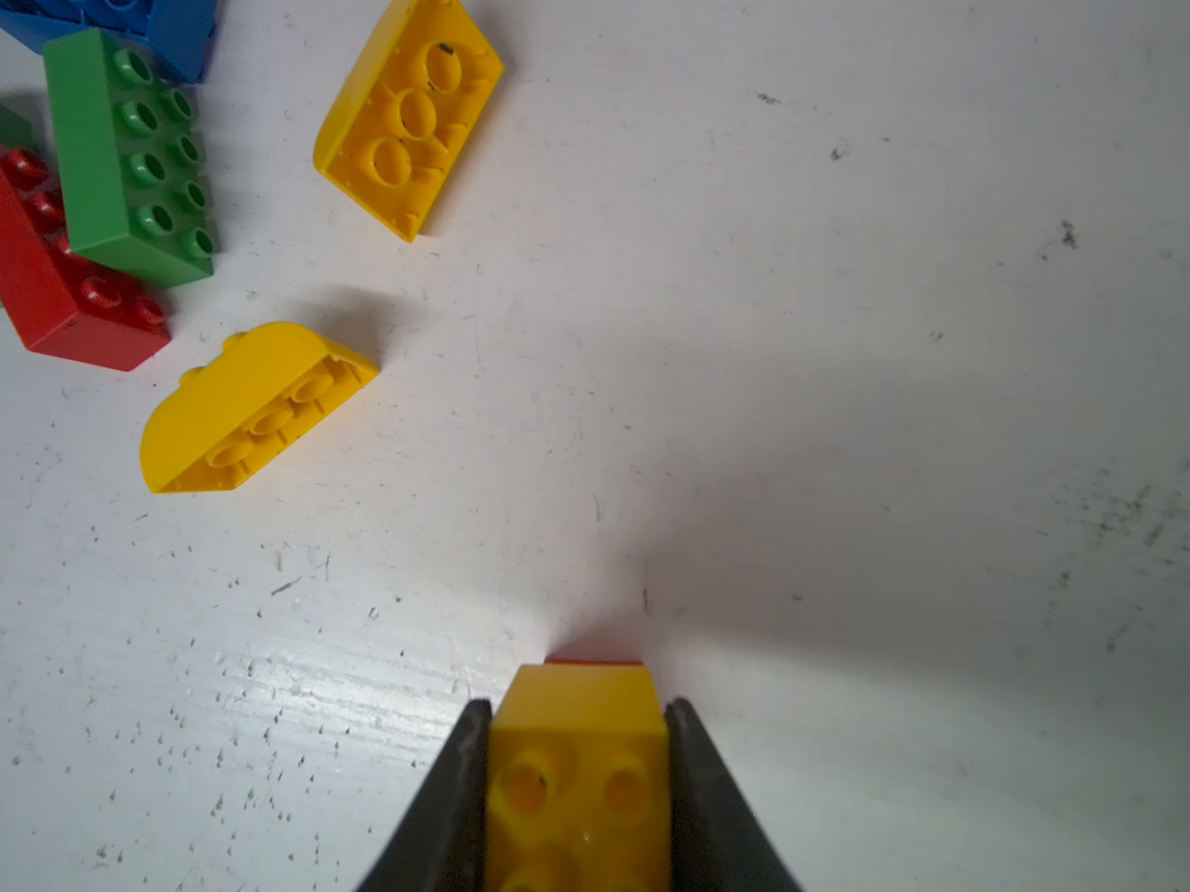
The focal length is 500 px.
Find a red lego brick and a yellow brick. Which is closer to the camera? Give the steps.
Red lego brick: at (84, 314), depth ~ 14.8 cm
Yellow brick: at (579, 785), depth ~ 7.7 cm
Depths: 7.7 < 14.8
Closer: yellow brick
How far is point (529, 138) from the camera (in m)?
0.17
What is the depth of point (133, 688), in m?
0.17
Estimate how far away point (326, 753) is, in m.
0.17
